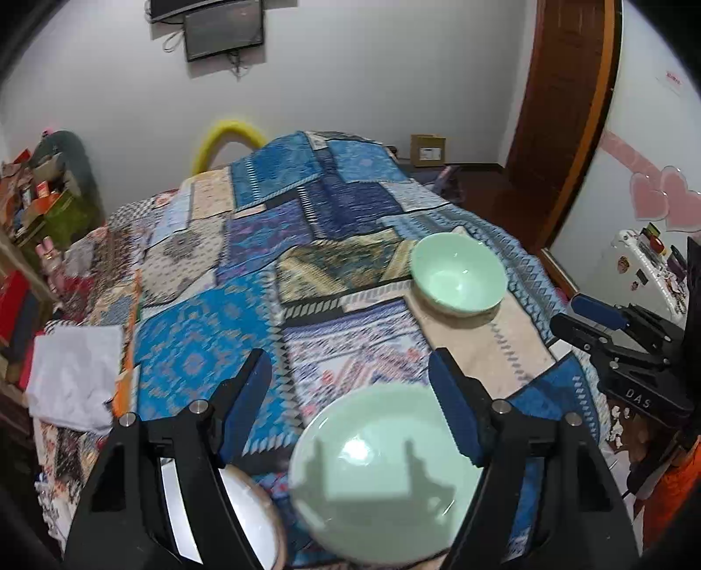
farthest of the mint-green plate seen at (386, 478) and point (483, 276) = point (483, 276)
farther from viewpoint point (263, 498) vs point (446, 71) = point (446, 71)
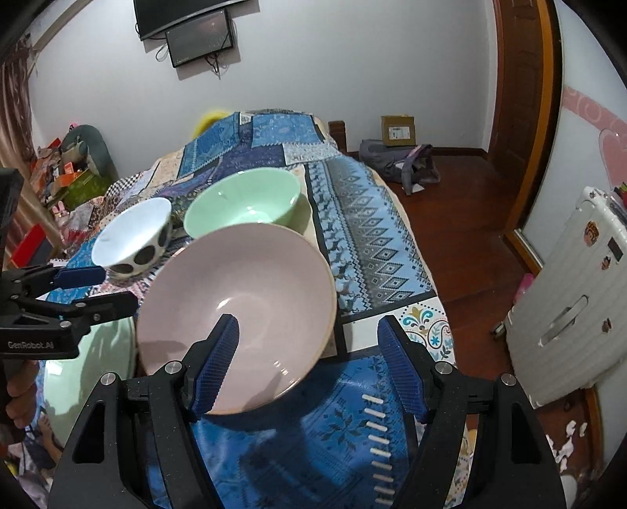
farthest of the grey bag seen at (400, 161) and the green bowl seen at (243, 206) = grey bag
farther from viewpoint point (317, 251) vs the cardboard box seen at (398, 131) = cardboard box seen at (398, 131)
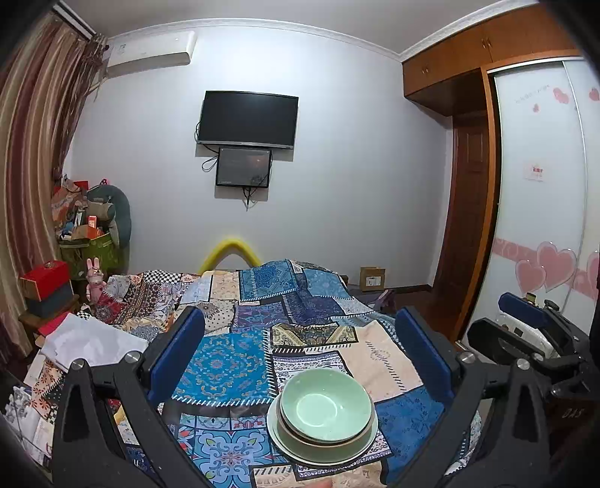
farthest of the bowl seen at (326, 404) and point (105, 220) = point (105, 220)
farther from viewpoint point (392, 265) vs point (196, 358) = point (392, 265)
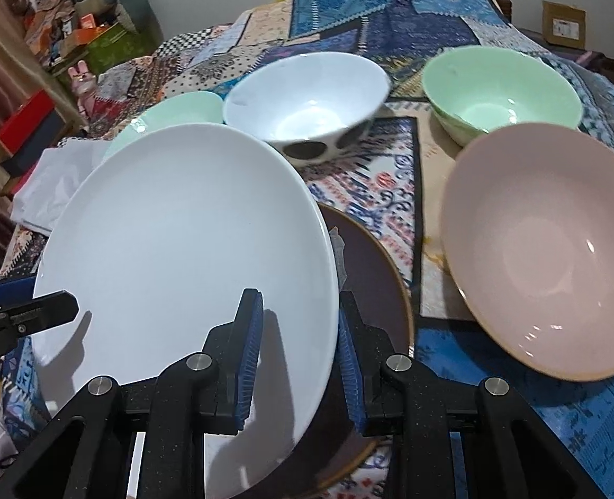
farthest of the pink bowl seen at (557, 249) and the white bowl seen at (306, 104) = white bowl
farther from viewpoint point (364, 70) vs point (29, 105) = point (29, 105)
